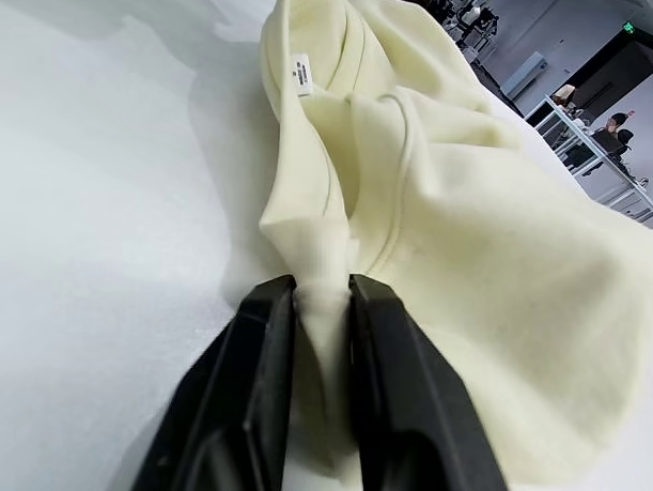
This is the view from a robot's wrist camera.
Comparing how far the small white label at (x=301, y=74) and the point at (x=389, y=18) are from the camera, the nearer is the small white label at (x=301, y=74).
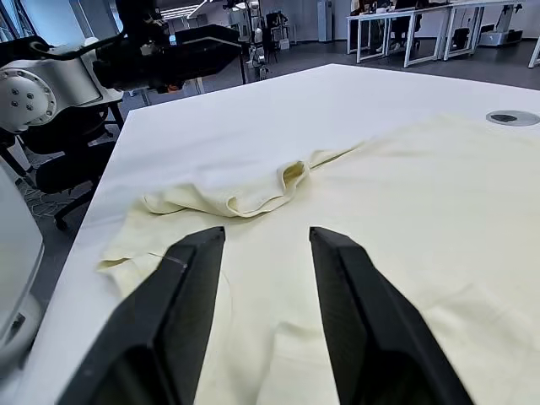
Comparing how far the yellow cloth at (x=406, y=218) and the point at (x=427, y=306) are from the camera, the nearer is the point at (x=427, y=306).
